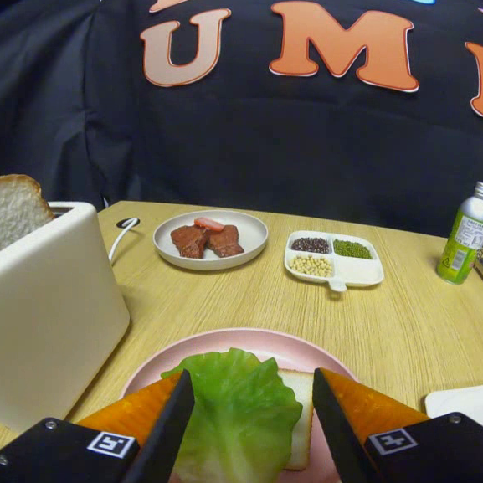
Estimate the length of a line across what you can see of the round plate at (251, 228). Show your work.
Real span ≈ 21.0 cm
Edges: (153, 239), (266, 239)
Span in the image = 266 - 153 = 113 px
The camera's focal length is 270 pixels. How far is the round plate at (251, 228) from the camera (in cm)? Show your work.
Depth = focal length * real span / span in the image = 270 * 21.0 / 113 = 50.2 cm
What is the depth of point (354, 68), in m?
0.46
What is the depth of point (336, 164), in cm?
63.6
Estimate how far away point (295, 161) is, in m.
0.67
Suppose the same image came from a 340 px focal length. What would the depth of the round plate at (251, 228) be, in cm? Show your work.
Depth = focal length * real span / span in the image = 340 * 21.0 / 113 = 63.2 cm
